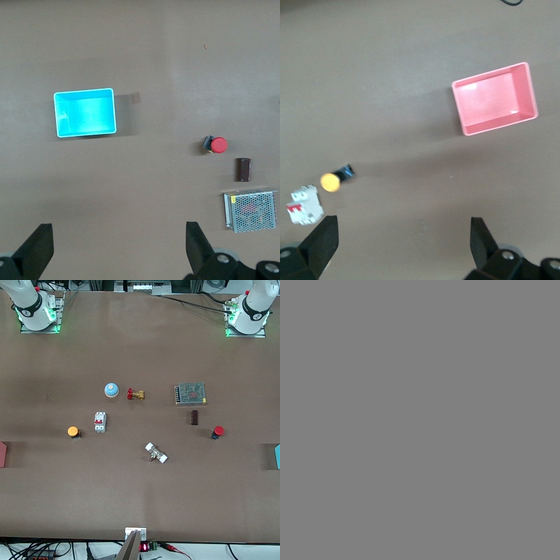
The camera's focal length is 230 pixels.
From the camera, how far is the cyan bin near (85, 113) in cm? Somewhere near 60.9 cm.
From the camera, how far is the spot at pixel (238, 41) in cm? Somewhere near 60.9 cm.
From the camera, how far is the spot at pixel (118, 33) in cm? Somewhere near 60.4 cm.
